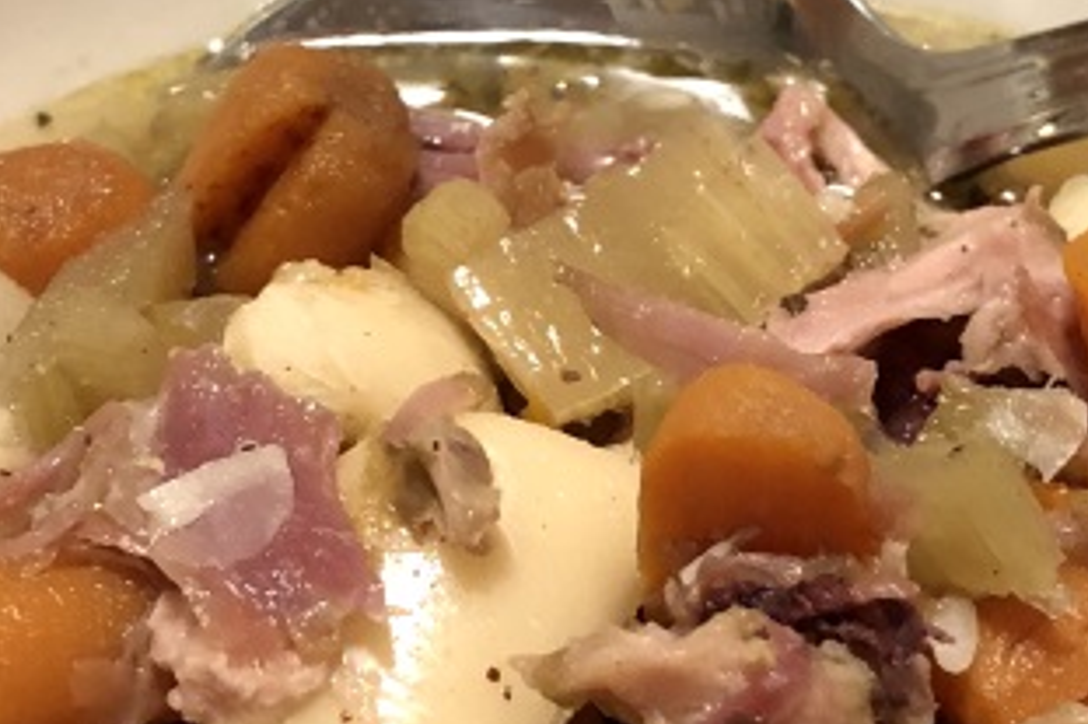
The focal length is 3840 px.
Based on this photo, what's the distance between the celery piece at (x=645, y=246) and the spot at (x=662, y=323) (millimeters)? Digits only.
12
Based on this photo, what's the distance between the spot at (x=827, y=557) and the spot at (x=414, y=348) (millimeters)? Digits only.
35
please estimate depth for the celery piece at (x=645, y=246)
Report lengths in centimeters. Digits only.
28
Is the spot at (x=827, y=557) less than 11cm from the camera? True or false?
false
